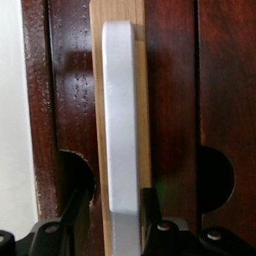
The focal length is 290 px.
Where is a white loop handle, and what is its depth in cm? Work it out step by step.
Position in the image: (120, 122)
Edges: (106, 146), (137, 145)
Apparent size = sqrt((137 - 106)^2 + (146 - 145)^2) = 31 px
Physical size: about 1.4 cm
Depth = focal length * physical size / apparent size = 290 * 1.4 / 31 = 13.1 cm
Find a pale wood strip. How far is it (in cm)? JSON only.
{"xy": [116, 3], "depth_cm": 15.4}
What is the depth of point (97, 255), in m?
0.18
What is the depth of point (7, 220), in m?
0.17
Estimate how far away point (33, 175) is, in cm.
17.1
